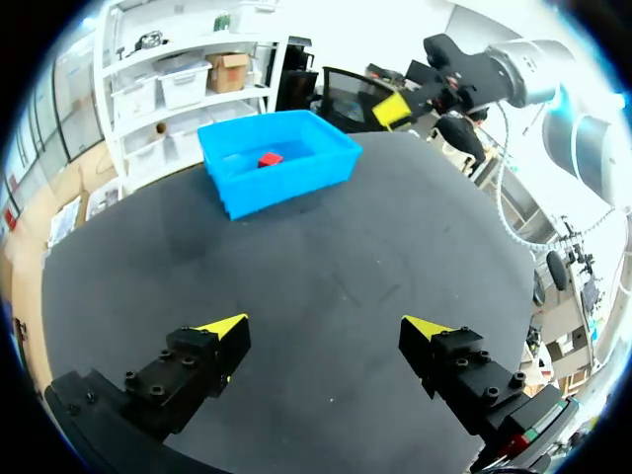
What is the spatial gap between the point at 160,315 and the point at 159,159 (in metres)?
1.321

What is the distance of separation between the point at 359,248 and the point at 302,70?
1.704m

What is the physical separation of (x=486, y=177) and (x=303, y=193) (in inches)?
99.08

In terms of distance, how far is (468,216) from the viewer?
0.438 metres

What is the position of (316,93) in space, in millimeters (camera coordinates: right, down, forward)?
(-73, -1297, 1484)

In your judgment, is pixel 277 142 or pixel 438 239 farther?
pixel 277 142

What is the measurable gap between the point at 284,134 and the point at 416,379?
0.468 m

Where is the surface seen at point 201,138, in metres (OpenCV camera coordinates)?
(-0.183, -0.154, 0.244)

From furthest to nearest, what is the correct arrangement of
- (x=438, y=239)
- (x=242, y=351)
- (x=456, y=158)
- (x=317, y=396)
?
(x=456, y=158) > (x=438, y=239) > (x=317, y=396) > (x=242, y=351)

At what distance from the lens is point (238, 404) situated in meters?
0.142

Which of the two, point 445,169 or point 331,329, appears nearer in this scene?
point 331,329

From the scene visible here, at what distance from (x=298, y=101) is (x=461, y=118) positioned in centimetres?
136.4

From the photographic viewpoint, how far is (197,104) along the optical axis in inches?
33.12

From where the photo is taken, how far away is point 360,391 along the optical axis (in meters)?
0.177

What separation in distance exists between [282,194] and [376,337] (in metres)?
0.226

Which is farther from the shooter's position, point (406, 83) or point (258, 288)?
point (406, 83)

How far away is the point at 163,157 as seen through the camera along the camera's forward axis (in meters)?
0.956

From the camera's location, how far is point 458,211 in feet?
1.424

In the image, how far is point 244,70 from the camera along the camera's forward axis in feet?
2.873

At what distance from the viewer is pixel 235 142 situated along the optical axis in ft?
1.054

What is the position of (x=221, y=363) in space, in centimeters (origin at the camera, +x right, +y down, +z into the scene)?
(-4.3, 5.1, 6.9)

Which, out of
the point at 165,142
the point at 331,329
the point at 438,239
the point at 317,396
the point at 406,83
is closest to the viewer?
the point at 317,396

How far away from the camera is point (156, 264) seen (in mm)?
194
